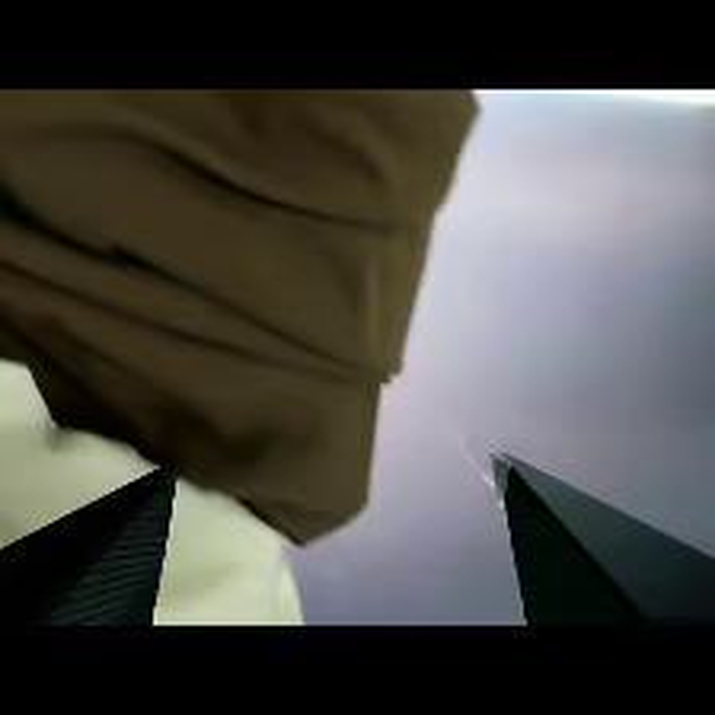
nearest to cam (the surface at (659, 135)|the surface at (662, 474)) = surface at (659, 135)
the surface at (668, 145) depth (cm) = 30.9
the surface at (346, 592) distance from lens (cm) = 35.1
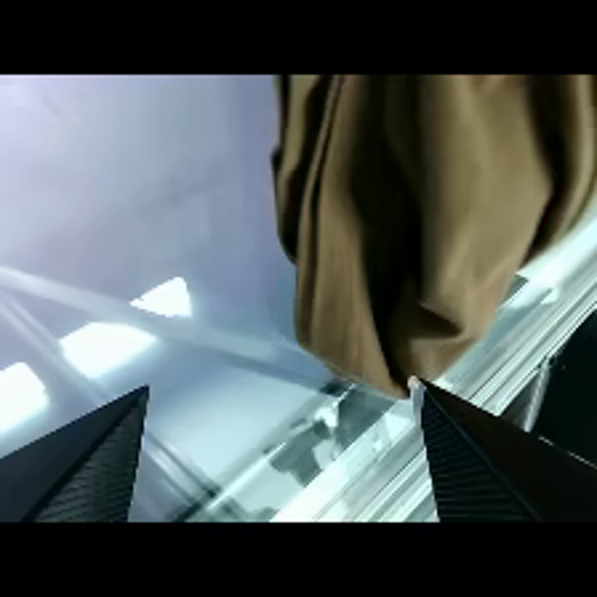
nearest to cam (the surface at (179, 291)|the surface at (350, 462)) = surface at (179, 291)
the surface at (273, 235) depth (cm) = 24.3
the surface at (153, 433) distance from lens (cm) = 24.7
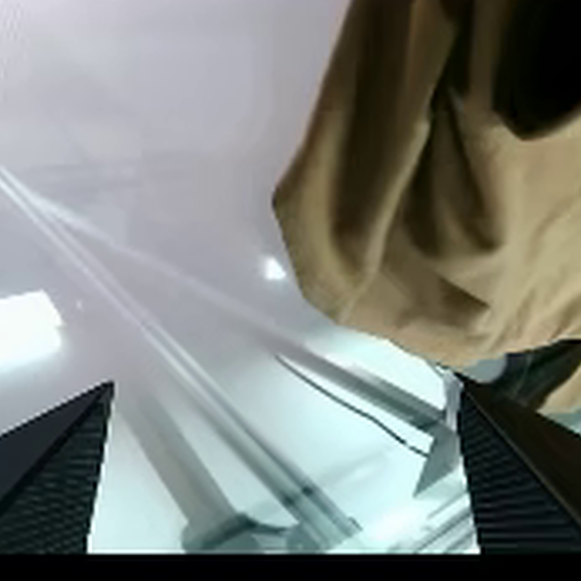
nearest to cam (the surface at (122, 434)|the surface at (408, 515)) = surface at (122, 434)
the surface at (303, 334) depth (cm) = 27.5
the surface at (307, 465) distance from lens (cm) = 33.9
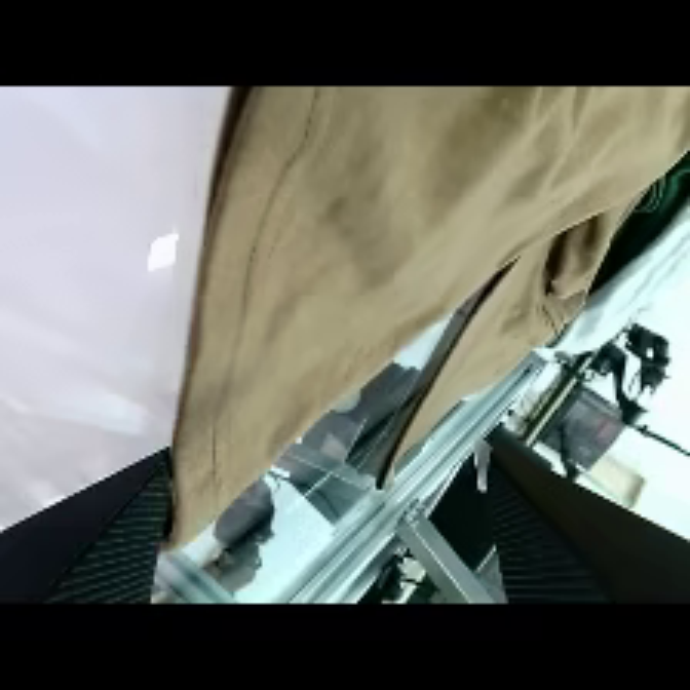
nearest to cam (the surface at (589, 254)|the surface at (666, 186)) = surface at (589, 254)
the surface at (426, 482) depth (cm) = 63.0
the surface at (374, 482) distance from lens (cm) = 47.0
